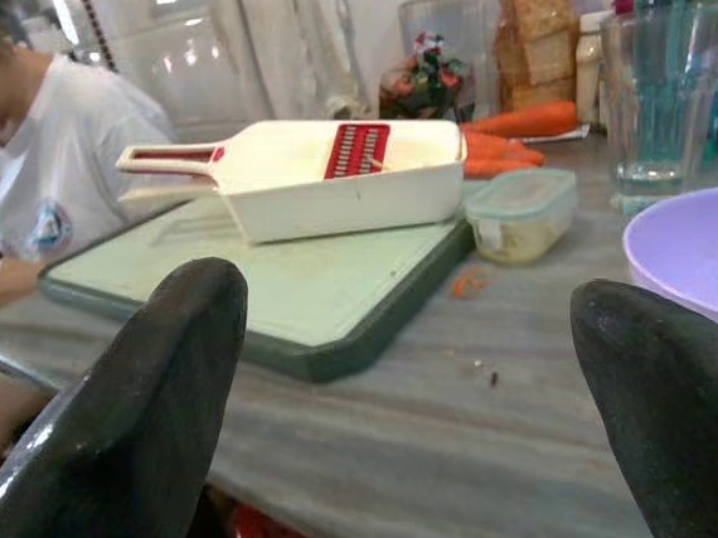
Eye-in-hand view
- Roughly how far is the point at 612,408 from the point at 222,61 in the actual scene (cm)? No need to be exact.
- Best guess: 104 cm.
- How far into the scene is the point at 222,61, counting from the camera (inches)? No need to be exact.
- The camera is 39 in from the point at 222,61.
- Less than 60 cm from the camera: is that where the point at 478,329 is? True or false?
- true
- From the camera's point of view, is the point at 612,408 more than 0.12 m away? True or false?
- false
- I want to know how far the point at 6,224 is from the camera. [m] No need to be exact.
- It's about 0.87 m away.
